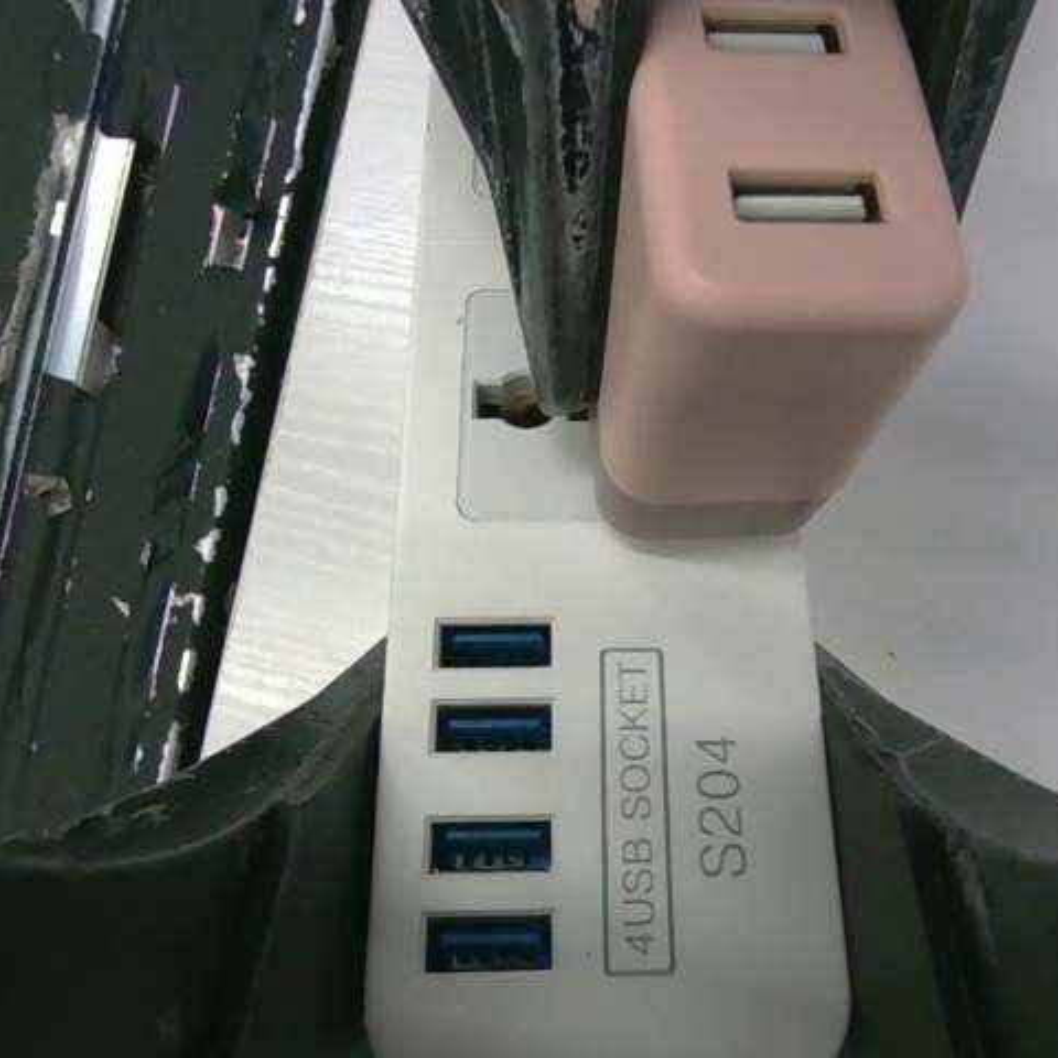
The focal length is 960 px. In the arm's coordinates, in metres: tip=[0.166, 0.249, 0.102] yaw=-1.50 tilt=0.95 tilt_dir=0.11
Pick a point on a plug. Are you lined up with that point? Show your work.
Plug: at (787, 296)
Where the gripper would land if lowered vertically: (600, 639)
Offset right in the image: about 0.018 m
Offset up in the image: about 0.030 m
Image right, in the arm's axes = (cos(yaw), sin(yaw)) = (cos(-1.50), sin(-1.50)) = (0.071, -0.997)
Image up, in the arm's axes = (-sin(yaw), cos(yaw)) = (0.997, 0.071)
Move = offset right * image right + offset up * image up = 0.018 * (0.071, -0.997) + 0.030 * (0.997, 0.071) = (0.031, -0.016) m
Goal = tip + move = (0.166, 0.249) + (0.031, -0.016) = (0.197, 0.233) m
Length of the move = sqrt(0.031^2 + (-0.016)^2) = 0.035 m
Lined up (within 0.02 m)? 0.035 >= 0.02, so no
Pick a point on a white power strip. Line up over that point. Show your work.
White power strip: at (605, 920)
Where the gripper would land if lowered vertically: (600, 639)
Offset right in the image: about 0.003 m
Offset up in the image: about -0.025 m
Image right, in the arm's axes = (cos(yaw), sin(yaw)) = (cos(-1.50), sin(-1.50)) = (0.071, -0.997)
Image up, in the arm's axes = (-sin(yaw), cos(yaw)) = (0.997, 0.071)
Move = offset right * image right + offset up * image up = 0.003 * (0.071, -0.997) + (-0.025) * (0.997, 0.071) = (-0.025, -0.005) m
Goal = tip + move = (0.166, 0.249) + (-0.025, -0.005) = (0.141, 0.244) m
Length of the move = sqrt((-0.025)^2 + (-0.005)^2) = 0.025 m
Lined up already (within 0.02 m)? 0.025 >= 0.02, so no
